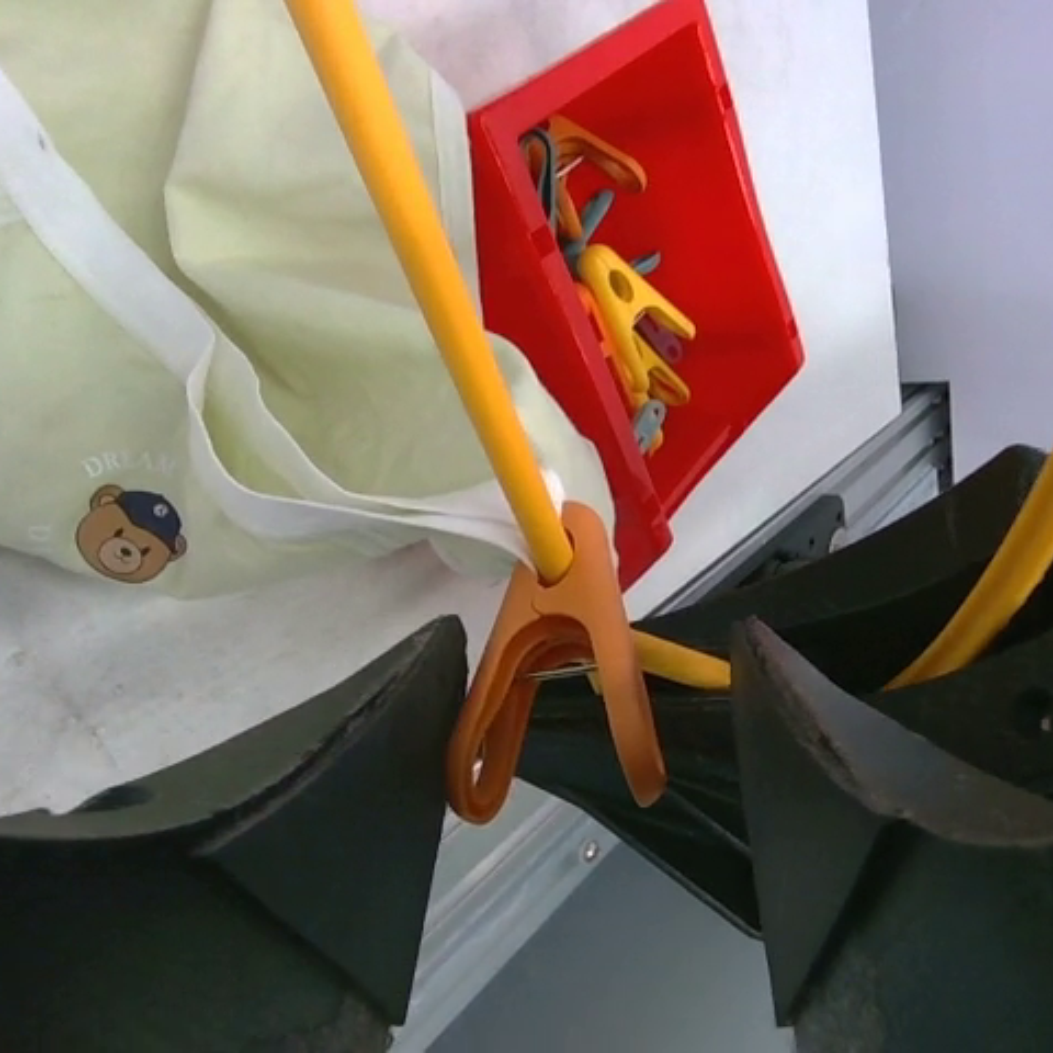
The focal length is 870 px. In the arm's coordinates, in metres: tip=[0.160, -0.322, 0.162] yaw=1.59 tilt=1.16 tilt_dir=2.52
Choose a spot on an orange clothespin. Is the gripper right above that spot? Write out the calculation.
Orange clothespin: at (562, 624)
Going straight down, the gripper lands at: (199, 577)
Offset right in the image ~ -0.011 m (measured in the arm's xy plane; from this camera angle, the point appears right of the landing spot)
Offset up in the image ~ 0.003 m
Image right, in the arm's axes = (cos(yaw), sin(yaw)) = (cos(1.59), sin(1.59)) = (-0.019, 1.000)
Image up, in the arm's axes = (-sin(yaw), cos(yaw)) = (-1.000, -0.019)
Move = offset right * image right + offset up * image up = -0.011 * (-0.019, 1.000) + 0.003 * (-1.000, -0.019) = (-0.003, -0.011) m
New position = tip + move = (0.160, -0.322) + (-0.003, -0.011) = (0.157, -0.333) m
Distance to move = sqrt((-0.003)**2 + (-0.011)**2) = 0.011 m
Lined up (within 0.02 m)? 0.011 < 0.02, so yes
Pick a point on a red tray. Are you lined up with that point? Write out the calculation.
Red tray: at (646, 86)
Going straight down, the gripper lands at: (199, 577)
Offset right in the image ~ 0.128 m
Offset up in the image ~ 0.161 m
Image right, in the arm's axes = (cos(yaw), sin(yaw)) = (cos(1.59), sin(1.59)) = (-0.019, 1.000)
Image up, in the arm's axes = (-sin(yaw), cos(yaw)) = (-1.000, -0.019)
Move = offset right * image right + offset up * image up = 0.128 * (-0.019, 1.000) + 0.161 * (-1.000, -0.019) = (-0.163, 0.125) m
New position = tip + move = (0.160, -0.322) + (-0.163, 0.125) = (-0.003, -0.197) m
Distance to move = sqrt((-0.163)**2 + 0.125**2) = 0.205 m
Lined up (within 0.02 m)? 0.205 >= 0.02, so no
